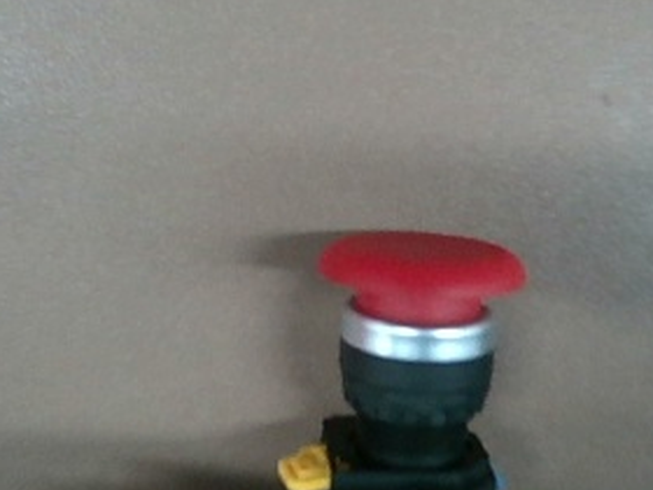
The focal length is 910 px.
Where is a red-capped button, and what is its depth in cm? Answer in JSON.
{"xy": [425, 281], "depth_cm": 15.8}
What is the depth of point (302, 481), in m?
0.164
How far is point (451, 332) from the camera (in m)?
0.160
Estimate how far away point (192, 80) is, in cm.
17.9
